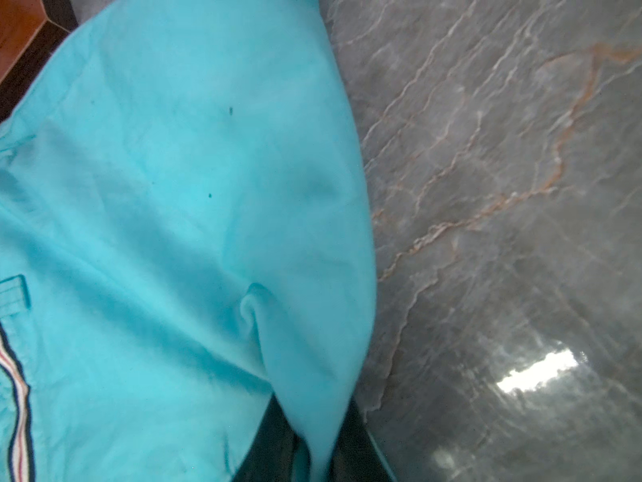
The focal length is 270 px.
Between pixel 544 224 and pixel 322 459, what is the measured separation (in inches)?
3.49

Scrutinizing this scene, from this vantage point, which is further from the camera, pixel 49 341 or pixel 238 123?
pixel 49 341

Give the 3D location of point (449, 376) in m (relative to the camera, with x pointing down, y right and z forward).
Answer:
(0.043, 0.043, 0.095)

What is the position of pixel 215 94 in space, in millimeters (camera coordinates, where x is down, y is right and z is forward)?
(-54, -42, 103)

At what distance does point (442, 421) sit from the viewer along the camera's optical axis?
0.314 ft

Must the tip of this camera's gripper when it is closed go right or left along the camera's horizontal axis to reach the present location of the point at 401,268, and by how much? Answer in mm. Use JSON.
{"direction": "right", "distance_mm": 33}

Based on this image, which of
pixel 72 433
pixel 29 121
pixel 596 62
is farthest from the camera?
pixel 29 121

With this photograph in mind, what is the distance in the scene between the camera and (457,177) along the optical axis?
0.302 ft

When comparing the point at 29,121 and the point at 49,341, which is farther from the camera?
the point at 29,121

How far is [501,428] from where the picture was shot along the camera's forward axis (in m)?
0.09

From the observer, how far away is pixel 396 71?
9.6 cm

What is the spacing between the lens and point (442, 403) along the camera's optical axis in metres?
0.10

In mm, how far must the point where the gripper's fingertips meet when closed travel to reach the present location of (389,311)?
40

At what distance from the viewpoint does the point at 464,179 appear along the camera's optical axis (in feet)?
0.30

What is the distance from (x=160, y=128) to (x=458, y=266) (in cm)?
12.7

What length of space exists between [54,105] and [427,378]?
22.0 cm

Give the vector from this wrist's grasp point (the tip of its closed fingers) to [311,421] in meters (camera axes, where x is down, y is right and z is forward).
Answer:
(-0.005, 0.003, -0.024)

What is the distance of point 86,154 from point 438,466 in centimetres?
19.4

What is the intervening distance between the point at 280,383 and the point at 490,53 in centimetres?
11.6

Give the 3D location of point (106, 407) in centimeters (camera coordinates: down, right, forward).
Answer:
(6.6, -9.2, 11.1)

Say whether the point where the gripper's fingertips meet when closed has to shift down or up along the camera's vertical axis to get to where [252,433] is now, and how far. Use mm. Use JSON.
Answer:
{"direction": "down", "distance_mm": 19}

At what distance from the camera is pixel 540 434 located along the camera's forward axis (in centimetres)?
8.8

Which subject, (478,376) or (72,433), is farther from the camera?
(72,433)

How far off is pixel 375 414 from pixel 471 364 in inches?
1.49

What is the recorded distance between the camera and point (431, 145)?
9.4 cm

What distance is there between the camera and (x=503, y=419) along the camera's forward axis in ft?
0.30

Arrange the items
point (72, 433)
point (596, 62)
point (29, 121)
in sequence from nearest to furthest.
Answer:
1. point (596, 62)
2. point (72, 433)
3. point (29, 121)
